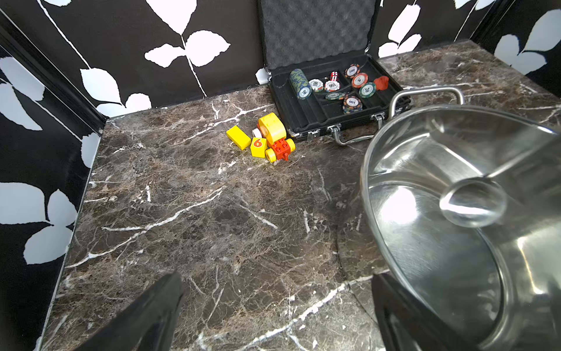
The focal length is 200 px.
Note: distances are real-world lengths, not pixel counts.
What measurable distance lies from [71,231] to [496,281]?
0.76 metres

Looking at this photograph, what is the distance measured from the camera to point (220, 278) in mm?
317

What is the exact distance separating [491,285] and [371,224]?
0.27 metres

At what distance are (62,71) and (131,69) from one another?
0.14 m

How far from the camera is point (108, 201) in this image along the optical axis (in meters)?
0.39

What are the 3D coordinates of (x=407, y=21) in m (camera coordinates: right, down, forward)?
(0.366, -0.415, 0.566)

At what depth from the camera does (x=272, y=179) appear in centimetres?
40.3

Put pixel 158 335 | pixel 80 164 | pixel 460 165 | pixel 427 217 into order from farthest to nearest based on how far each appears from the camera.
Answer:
pixel 80 164, pixel 427 217, pixel 460 165, pixel 158 335

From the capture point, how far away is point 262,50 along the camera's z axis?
496 millimetres

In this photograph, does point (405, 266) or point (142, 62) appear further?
point (142, 62)

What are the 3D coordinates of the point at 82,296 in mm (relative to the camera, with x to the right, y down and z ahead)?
(-313, 179, 307)

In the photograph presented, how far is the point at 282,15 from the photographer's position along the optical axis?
43.7 centimetres

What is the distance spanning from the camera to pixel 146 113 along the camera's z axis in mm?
515

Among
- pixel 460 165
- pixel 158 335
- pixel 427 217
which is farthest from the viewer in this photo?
pixel 427 217

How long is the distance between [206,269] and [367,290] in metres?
0.25

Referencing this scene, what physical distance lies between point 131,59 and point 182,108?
0.460 feet

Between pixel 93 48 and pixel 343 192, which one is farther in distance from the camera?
pixel 93 48

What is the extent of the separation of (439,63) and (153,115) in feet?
2.69

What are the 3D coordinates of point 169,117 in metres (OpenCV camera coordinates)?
(-0.290, -0.143, 0.505)

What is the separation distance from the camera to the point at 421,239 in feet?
1.10

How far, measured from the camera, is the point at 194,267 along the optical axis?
12.82 inches

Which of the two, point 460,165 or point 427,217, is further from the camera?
point 427,217

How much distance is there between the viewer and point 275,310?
0.964 feet
